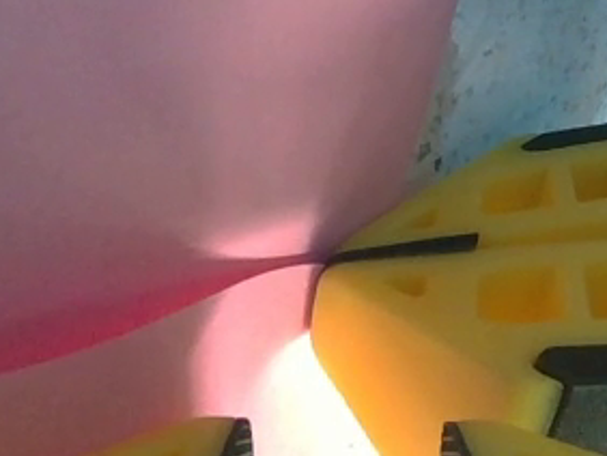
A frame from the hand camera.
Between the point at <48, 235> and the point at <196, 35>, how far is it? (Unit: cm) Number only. 2.5
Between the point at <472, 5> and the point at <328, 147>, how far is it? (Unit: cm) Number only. 3.2
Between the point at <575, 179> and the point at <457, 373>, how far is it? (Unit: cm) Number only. 4.1
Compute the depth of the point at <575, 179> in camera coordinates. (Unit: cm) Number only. 12.1
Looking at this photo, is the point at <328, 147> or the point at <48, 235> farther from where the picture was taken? point at <328, 147>
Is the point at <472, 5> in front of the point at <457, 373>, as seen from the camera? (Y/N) N
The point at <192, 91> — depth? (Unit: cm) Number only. 8.8
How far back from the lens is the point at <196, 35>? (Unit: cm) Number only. 8.5
